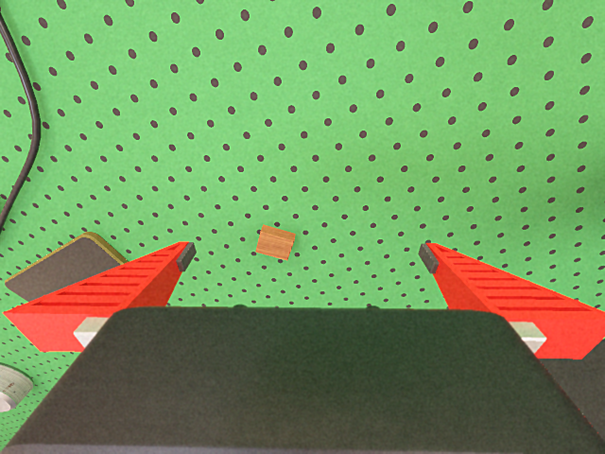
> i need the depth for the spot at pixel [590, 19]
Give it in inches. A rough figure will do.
Maybe 5 inches.
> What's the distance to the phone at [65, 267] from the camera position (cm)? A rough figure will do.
24 centimetres from the camera.
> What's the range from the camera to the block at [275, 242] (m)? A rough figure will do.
Roughly 0.21 metres from the viewpoint.
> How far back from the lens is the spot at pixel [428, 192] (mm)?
Maybe 191 millimetres.
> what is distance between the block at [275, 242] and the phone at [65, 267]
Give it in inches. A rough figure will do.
It's about 8 inches.
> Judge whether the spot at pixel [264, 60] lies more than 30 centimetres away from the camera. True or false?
False.
